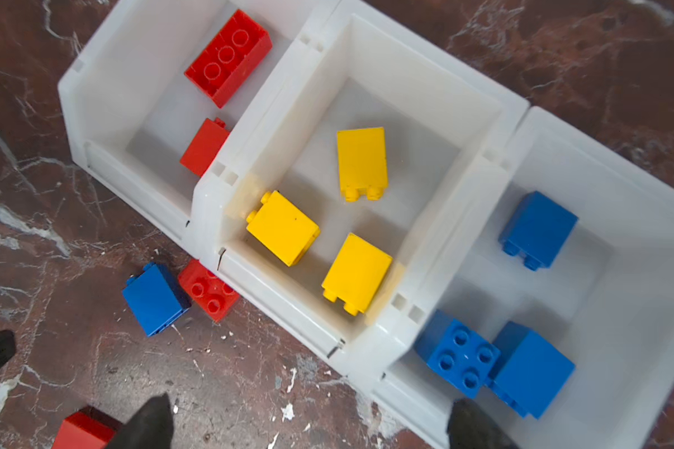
**To reach the blue brick near (540, 225), which way would the yellow lego near (280, 225) need to slide across the image, right or left?
Options: left | right**
right

**Taking the red lego near (238, 46) as the starting point, is the blue brick near (540, 225) up or down in the frame?
Options: up | down**
down

**For a robot that picked up the blue brick near (540, 225), which way would it carry it to reach the yellow brick near (361, 262), left or right in the frame?
Options: left | right**
left

**To reach the yellow brick near (361, 262), which vertical direction in the picture must the red lego near (238, 46) travel?
Options: down | up**
down

